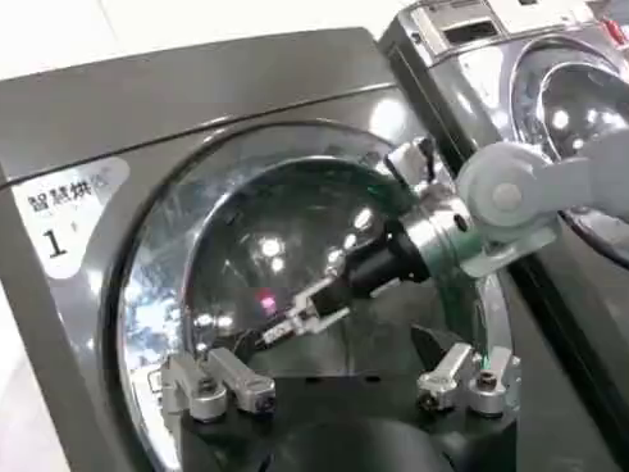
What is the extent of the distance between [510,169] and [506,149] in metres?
0.021

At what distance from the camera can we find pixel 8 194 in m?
0.482

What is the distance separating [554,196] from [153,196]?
0.440 meters

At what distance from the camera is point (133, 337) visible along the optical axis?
458mm

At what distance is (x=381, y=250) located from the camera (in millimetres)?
401

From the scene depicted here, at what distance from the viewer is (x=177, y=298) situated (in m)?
0.486

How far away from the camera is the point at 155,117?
56.6 cm

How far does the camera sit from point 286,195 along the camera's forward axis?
0.594 m

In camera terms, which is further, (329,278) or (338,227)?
(338,227)

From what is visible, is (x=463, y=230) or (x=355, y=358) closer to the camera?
(x=463, y=230)

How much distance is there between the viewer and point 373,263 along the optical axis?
0.396m

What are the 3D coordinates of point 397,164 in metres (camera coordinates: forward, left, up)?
(0.403, -0.079, 0.068)

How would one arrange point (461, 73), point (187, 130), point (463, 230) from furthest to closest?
point (461, 73)
point (187, 130)
point (463, 230)

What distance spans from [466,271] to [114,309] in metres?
0.383

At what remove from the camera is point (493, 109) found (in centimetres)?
85.5

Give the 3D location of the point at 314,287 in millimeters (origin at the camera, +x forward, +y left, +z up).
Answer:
(398, 0, -49)

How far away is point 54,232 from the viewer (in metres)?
0.482

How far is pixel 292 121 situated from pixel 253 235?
19.0 cm

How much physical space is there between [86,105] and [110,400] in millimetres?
363

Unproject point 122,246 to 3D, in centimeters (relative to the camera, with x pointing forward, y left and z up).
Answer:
(49.9, 22.8, -1.3)

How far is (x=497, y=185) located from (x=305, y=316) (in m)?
0.215

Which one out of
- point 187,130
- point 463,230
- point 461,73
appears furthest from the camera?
point 461,73

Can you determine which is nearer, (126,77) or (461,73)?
(126,77)
